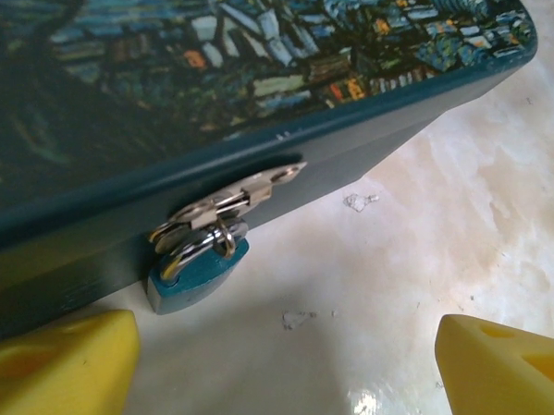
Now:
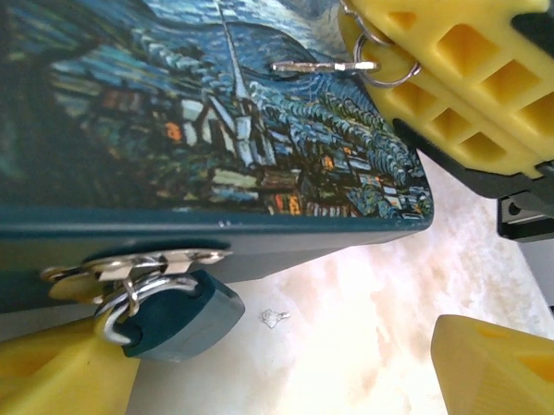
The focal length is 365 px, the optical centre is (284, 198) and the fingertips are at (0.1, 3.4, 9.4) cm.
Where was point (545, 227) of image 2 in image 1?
out of view
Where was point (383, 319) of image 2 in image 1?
[498, 194]
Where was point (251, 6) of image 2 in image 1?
out of view
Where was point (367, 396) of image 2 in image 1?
[487, 273]
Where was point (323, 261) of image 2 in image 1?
[412, 141]
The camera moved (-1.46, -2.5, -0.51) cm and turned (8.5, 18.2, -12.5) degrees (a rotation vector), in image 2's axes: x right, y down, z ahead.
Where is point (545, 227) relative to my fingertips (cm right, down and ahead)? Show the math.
Same point in image 1: out of view, so can't triangulate
Depth ≈ 12.2 cm
Right of the camera = (x − centre x) × depth / focal length = (545 − 284) × 12.2 / 365 = 8.7 cm
Down from the camera = (y − centre y) × depth / focal length = (227 − 198) × 12.2 / 365 = 1.0 cm
Offset = (right, down, depth) − fingertips = (8.7, 1.0, 12.2) − (0.1, 3.4, 9.4) = (8.6, -2.4, 2.8) cm
Would closing now pinch that exact spot? no
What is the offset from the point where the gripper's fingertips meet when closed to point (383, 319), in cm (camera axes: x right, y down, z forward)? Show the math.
Same point in image 1: (498, 194)
Lens distortion: small
Corrected for the turn = (498, 194) rotated by (-8.5, -18.2, 12.5) degrees = (356, 276)
Disparity in y = 276 − 319 = -43 px
Pixels from centre = 276 − 198 = 78 px
Depth = (focal length × move down − pixels from centre × move ahead) / disparity = (365 × (-2.5) − 78 × (-0.51)) / (-43) = (-912.5 − (-39.78)) / (-43) = -872.72 / (-43) = 20.3 cm
Right of the camera = (x − centre x) × depth / focal length = (383 − 284) × 20.3 / 365 = 5.5 cm
Down from the camera = (y − centre y) × depth / focal length = (319 − 198) × 20.3 / 365 = 6.7 cm
Offset = (right, down, depth) − fingertips = (5.5, 6.7, 20.3) − (0.1, 3.4, 9.4) = (5.4, 3.3, 10.9) cm
Would closing now pinch that exact spot? no
